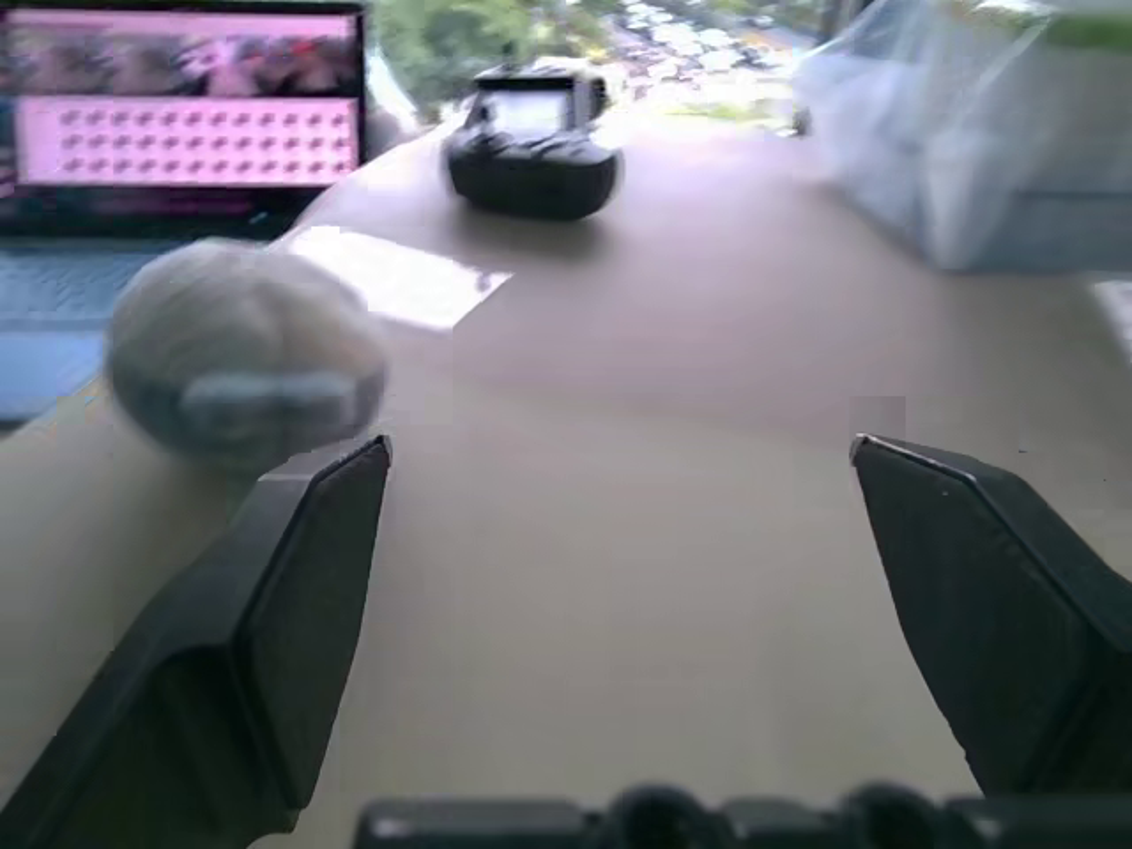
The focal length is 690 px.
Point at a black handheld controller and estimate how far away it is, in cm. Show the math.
Pixel: (533, 151)
Edges: (444, 155), (593, 138)
Size in the image = √((593 − 444)² + (155 − 138)²) = 150 px
Actual size ≈ 8.1 cm
Depth = focal length × actual size ÷ size in the image = 690 × 8.1 ÷ 150 = 37.3 cm
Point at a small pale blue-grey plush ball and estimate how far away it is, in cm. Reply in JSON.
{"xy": [239, 349], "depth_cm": 19.8}
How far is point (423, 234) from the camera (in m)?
0.356
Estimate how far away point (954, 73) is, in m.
0.320
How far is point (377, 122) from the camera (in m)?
0.609
